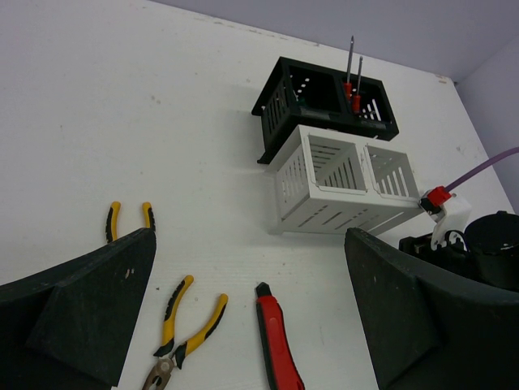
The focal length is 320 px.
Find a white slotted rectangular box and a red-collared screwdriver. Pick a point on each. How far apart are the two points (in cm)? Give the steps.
White slotted rectangular box: pixel (334, 171), depth: about 44.0 cm
Red-collared screwdriver: pixel (355, 106), depth: about 47.5 cm
Difference in the image plane: about 10.9 cm
Depth difference = 47.5 - 44.0 = 3.5 cm
Distance = sqrt(difference in the image plane^2 + depth difference^2) = sqrt(10.9^2 + 3.5^2) = 11.4 cm
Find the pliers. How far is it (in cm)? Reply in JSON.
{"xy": [170, 359], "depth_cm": 35.1}
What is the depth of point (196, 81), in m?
0.55
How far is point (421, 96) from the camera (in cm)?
78.1
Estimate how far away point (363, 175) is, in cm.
40.4
